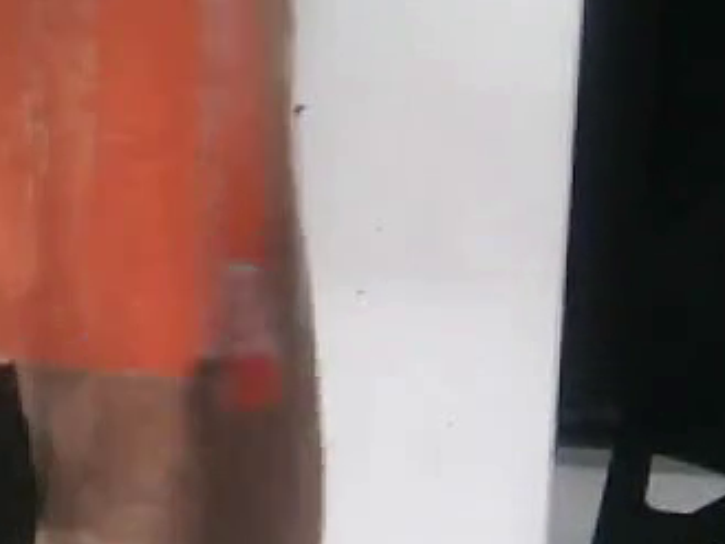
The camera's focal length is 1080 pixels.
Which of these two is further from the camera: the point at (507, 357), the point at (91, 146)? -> the point at (507, 357)
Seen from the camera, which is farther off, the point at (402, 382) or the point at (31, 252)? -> the point at (402, 382)
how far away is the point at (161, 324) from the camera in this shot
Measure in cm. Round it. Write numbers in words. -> eleven centimetres
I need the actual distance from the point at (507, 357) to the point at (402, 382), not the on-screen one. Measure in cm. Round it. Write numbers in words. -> three centimetres
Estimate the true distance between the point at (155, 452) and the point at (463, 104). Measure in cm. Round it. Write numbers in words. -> eighteen centimetres
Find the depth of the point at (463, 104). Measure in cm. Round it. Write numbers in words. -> twenty-seven centimetres
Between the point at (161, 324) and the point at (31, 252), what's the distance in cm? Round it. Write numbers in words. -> two centimetres
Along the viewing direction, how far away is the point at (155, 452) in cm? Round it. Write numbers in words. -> eleven centimetres
